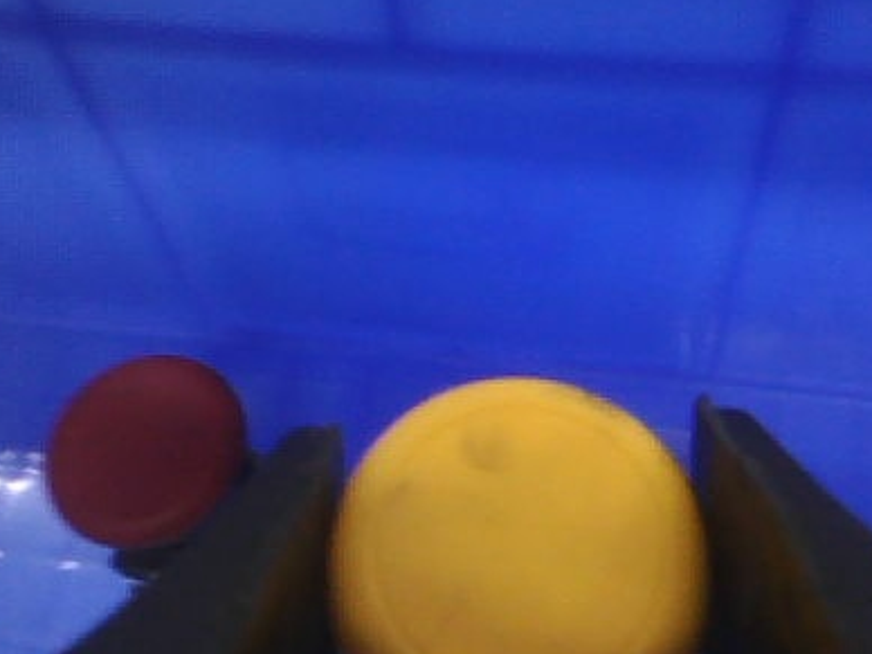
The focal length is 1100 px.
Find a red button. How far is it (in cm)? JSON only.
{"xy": [151, 439], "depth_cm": 21.6}
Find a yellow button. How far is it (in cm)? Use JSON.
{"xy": [520, 562], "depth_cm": 10.2}
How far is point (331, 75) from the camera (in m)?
0.21
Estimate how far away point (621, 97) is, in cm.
20.5
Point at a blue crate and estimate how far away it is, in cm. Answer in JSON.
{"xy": [859, 169], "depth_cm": 21.3}
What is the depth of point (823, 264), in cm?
24.0
